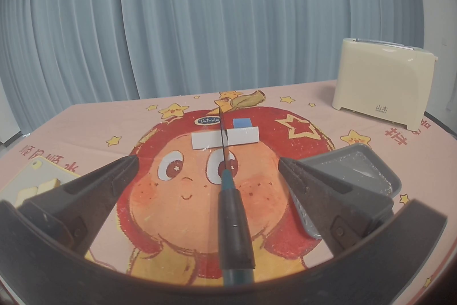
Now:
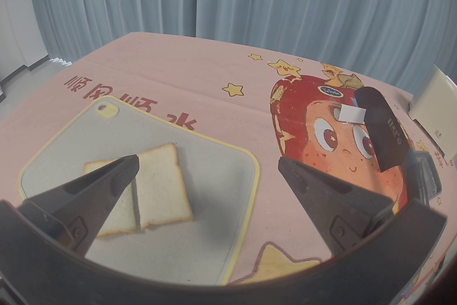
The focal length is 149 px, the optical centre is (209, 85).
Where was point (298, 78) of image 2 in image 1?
[179, 116]
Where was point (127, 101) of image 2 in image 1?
[49, 158]
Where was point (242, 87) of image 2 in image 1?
[121, 137]
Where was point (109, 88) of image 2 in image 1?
[42, 151]
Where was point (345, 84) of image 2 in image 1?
[236, 106]
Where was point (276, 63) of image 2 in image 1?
[166, 108]
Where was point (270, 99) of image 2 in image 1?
[137, 142]
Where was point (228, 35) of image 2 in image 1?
[166, 86]
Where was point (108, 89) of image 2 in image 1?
[41, 152]
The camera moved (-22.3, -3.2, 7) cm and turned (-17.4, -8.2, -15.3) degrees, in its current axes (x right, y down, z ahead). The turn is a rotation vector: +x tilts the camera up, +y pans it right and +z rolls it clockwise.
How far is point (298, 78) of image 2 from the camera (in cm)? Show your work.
Same point in image 1: (179, 116)
Lens distortion: too large to triangulate
Depth ≈ 30.3 cm
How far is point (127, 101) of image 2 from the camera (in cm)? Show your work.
Same point in image 1: (49, 158)
Lens distortion: too large to triangulate
Depth ≈ 21.7 cm
